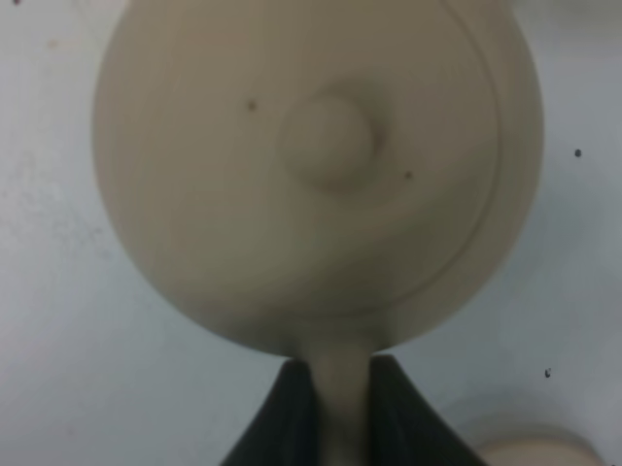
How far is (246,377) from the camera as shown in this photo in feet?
0.769

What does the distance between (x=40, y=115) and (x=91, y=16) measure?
36mm

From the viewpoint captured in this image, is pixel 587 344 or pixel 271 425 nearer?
pixel 271 425

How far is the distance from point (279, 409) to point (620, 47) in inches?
8.25

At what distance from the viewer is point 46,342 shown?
21.6 centimetres

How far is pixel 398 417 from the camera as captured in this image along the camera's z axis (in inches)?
3.59

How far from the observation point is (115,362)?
22.4 cm

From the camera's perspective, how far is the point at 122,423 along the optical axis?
0.230m

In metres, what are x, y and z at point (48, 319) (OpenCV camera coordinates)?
(-0.095, 0.030, 0.214)

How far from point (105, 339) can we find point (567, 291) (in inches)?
7.44

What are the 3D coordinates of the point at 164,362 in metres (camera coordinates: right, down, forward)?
(-0.056, 0.049, 0.227)

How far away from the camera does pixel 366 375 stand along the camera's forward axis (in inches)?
4.21

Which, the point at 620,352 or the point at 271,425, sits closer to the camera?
the point at 271,425

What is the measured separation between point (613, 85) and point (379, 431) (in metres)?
0.194

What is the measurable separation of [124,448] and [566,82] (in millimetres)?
223

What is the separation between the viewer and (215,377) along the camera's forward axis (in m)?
0.232

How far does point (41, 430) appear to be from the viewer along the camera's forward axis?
0.732 ft

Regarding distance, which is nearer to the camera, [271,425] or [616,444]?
[271,425]

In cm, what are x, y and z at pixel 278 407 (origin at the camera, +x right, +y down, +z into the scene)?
(-0.5, 2.8, 9.5)

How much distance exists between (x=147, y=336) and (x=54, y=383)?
0.123 feet

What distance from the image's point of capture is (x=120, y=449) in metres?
0.232
